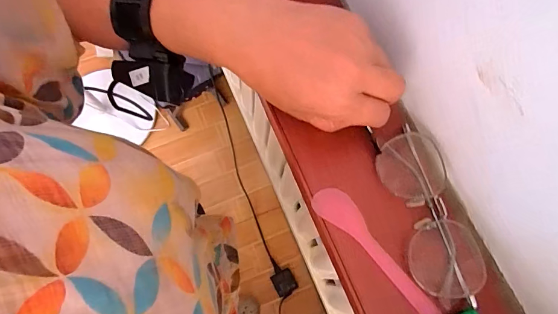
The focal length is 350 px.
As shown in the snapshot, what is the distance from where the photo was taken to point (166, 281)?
239 millimetres

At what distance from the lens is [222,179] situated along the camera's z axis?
141.4cm

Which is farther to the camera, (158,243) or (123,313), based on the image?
(158,243)

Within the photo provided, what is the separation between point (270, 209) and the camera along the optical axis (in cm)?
139.0

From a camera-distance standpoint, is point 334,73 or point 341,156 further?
point 341,156

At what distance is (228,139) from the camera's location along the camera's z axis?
152.1 centimetres

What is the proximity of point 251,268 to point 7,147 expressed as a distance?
45.97 inches

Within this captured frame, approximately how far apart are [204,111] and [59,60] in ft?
4.091

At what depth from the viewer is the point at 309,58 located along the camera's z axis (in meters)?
0.228

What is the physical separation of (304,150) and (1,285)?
0.717 ft

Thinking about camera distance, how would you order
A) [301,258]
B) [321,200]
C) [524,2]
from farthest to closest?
[301,258] > [524,2] > [321,200]

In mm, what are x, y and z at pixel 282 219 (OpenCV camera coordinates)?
(11, 247, 1389)

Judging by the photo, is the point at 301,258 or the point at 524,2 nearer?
the point at 524,2

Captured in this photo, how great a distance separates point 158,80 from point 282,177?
58.4 cm

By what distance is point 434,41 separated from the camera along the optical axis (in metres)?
0.768

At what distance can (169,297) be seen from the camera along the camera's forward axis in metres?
0.236

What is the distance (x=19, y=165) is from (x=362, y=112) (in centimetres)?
21.4

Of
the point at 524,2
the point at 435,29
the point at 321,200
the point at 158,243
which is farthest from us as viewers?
the point at 435,29

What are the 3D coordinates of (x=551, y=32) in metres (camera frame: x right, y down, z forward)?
(0.500, -0.229, 0.669)

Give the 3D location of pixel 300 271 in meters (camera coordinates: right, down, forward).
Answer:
(0.080, 0.424, 1.303)

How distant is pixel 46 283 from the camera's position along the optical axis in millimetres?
169

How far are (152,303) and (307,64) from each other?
185 mm

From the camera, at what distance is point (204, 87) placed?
1.239 metres
